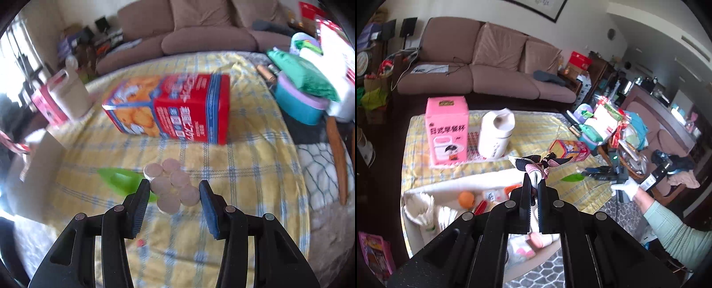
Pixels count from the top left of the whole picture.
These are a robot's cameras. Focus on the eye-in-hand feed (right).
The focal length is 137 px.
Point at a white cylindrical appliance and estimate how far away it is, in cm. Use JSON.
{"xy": [496, 135], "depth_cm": 33.4}
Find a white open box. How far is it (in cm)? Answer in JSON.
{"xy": [423, 191], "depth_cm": 19.0}
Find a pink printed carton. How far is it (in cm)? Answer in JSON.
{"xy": [446, 131], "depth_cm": 25.6}
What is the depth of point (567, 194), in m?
0.405
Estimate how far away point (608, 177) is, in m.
0.404
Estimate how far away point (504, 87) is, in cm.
103.9
